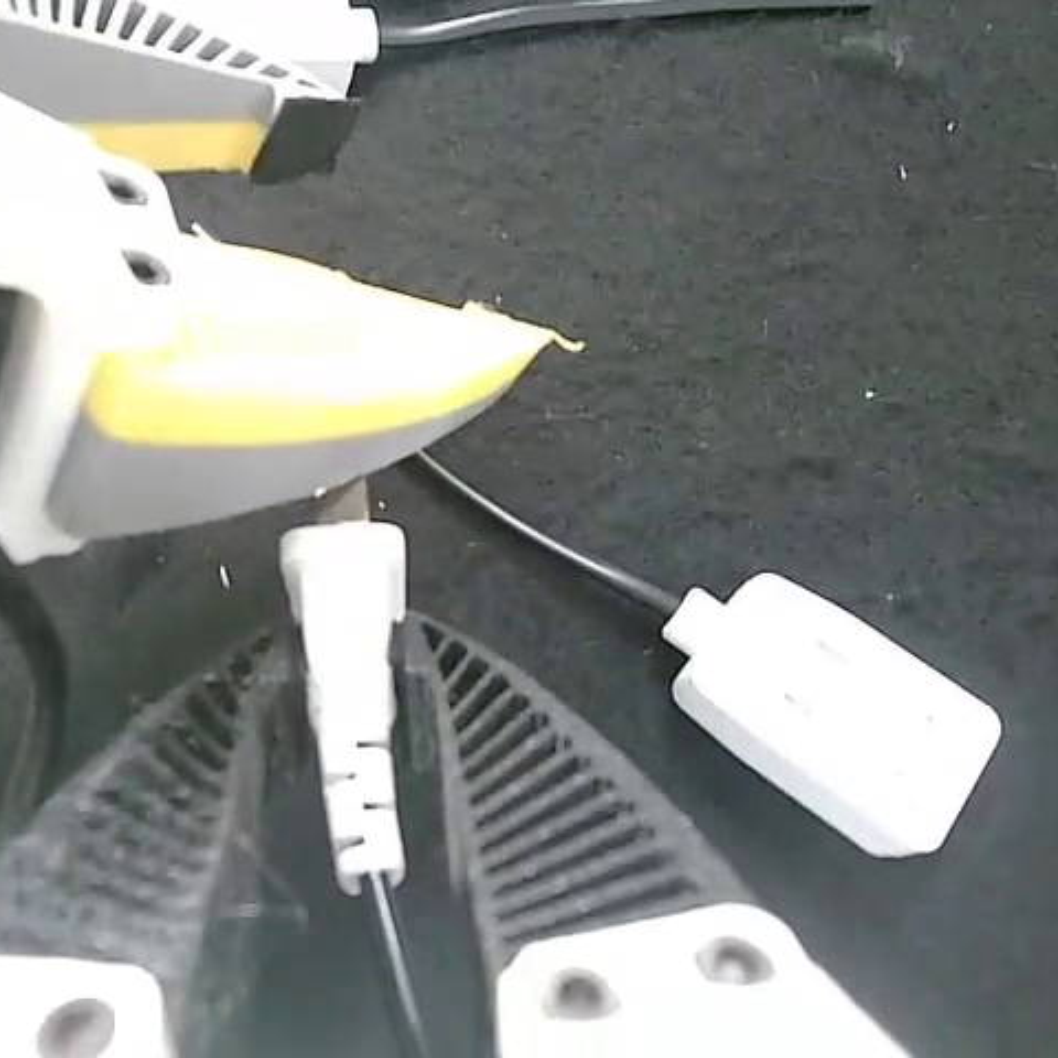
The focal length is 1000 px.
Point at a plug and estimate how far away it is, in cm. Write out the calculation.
Pixel: (801, 688)
Opposite edges: (771, 782), (874, 628)
Size in pixels = √((874 − 771)² + (782 − 628)²) = 185 px
Physical size ≈ 3.3 cm
Distance from the camera = focal length × physical size ÷ size in pixels = 1000 × 3.3 ÷ 185 = 17.8 cm
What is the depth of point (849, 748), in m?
0.170
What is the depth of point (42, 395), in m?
0.087
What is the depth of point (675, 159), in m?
0.239
